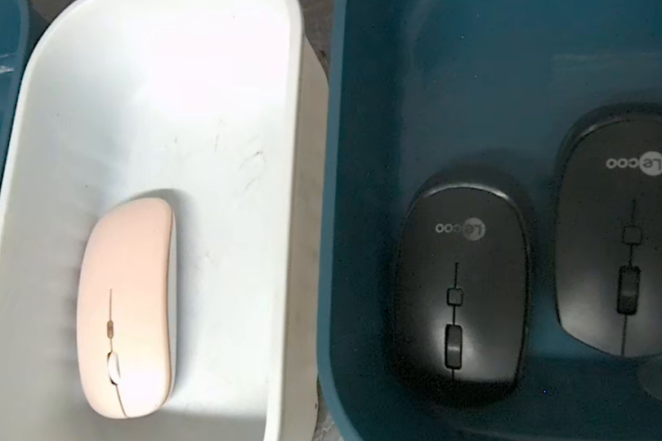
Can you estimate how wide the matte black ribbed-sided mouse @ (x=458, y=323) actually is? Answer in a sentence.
It's about 5.3 cm across.
